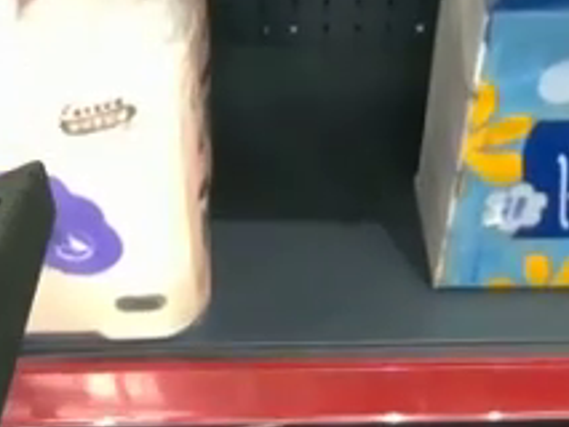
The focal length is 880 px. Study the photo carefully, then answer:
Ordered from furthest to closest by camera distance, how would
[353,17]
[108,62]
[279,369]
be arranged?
[353,17]
[279,369]
[108,62]

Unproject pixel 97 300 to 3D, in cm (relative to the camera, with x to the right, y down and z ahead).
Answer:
(-9.6, 4.6, 46.4)

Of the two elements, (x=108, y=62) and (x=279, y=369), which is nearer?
(x=108, y=62)

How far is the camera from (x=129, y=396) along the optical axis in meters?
0.487

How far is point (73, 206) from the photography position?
1.379 ft

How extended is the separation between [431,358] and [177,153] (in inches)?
7.24

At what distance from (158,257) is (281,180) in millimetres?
145

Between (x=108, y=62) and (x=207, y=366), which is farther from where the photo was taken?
(x=207, y=366)

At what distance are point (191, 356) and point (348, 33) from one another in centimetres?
29.0

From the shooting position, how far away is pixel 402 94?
2.049 ft

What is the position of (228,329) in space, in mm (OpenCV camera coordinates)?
(-30, 65, 493)

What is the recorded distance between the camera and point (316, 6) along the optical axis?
0.643 meters

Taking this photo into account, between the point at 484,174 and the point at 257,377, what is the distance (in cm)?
16.4

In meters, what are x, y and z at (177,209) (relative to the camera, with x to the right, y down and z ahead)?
(-0.051, -0.001, 0.432)

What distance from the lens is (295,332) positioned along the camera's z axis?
0.492 metres

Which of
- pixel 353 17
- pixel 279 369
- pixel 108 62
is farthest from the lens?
pixel 353 17

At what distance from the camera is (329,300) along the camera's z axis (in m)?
0.507

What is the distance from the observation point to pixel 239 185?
1.858ft

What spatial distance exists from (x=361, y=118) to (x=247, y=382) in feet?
0.705

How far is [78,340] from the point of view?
48.6 centimetres

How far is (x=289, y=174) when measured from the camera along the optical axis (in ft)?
1.882

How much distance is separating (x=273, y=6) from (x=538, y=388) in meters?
0.330
